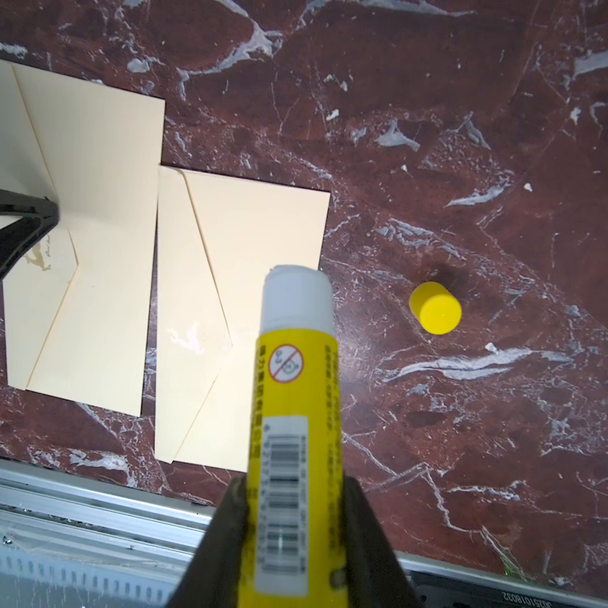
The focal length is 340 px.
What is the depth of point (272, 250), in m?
0.230
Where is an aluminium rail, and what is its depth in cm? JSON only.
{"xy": [85, 504], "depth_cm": 31.7}
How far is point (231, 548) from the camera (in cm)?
6.8
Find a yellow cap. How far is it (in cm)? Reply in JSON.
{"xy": [435, 308], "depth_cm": 21.0}
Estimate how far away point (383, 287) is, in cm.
23.3
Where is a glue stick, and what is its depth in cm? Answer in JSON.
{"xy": [294, 394], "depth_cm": 8.5}
